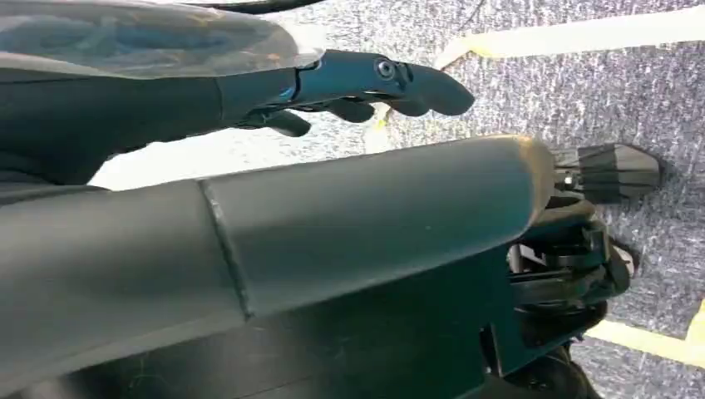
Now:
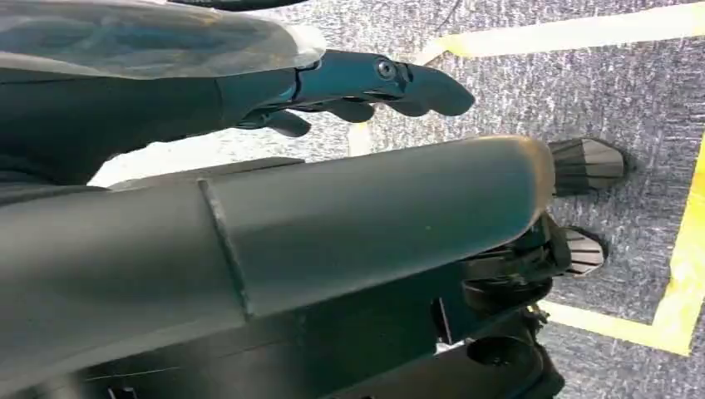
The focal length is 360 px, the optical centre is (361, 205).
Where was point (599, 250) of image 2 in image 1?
[629, 261]
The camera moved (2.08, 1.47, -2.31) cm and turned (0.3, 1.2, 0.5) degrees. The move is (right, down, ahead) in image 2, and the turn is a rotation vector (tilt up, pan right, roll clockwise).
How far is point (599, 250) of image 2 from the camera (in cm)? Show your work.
Same point in image 1: (629, 261)
Lens distortion: small
Without the rotation = (629, 261) rotated by (-0.3, -1.2, -0.5) degrees = (618, 260)
Shift in x = 618 − 599 = 19 px
Pixels from centre = 618 − 361 = 257 px
Depth = (focal length × move right − pixels from centre × move ahead) / shift = (360 × 2.08 − 257 × (-2.31)) / 19 = (748.8 − (-593.67)) / 19 = 1342.47 / 19 = 70.7 cm
